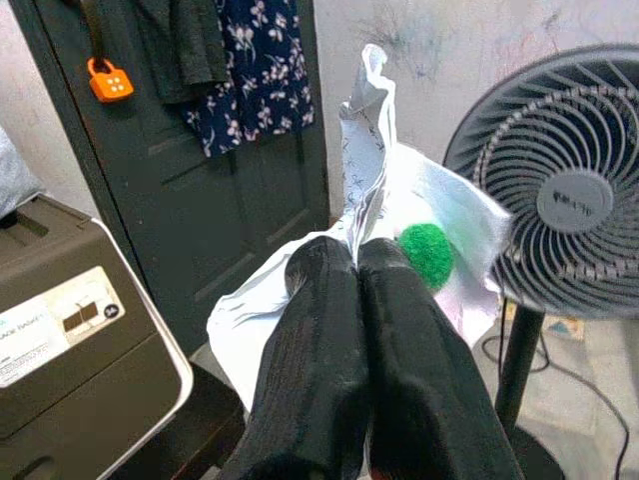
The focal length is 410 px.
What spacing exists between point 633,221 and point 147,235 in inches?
35.87

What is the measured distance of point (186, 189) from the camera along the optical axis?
1026 millimetres

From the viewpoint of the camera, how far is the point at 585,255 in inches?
15.63

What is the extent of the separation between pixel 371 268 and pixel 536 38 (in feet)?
3.857

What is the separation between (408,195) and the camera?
12.7 centimetres

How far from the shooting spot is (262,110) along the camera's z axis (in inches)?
43.71

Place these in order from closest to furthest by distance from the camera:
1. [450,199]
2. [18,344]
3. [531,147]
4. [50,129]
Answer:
[450,199], [18,344], [531,147], [50,129]

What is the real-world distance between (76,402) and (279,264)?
12.42 inches

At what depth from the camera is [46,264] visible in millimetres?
327

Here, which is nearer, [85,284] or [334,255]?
[334,255]

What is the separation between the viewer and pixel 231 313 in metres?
0.120

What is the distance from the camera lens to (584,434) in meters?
0.859

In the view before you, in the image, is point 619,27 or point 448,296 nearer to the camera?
point 448,296

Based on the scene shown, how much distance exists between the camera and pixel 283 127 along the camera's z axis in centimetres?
114.3

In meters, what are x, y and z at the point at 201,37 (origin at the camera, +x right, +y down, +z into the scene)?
(-0.235, -0.400, 0.812)

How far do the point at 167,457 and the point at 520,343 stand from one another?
0.506 meters

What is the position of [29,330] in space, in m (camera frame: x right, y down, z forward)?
(-0.224, 0.072, 0.314)

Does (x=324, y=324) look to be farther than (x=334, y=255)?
No

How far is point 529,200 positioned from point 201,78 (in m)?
0.681

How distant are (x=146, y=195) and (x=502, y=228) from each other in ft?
3.089

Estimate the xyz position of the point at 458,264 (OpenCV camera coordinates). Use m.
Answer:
(0.043, 0.008, 0.124)

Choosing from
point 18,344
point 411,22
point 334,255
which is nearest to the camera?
point 334,255

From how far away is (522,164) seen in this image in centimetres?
40.3
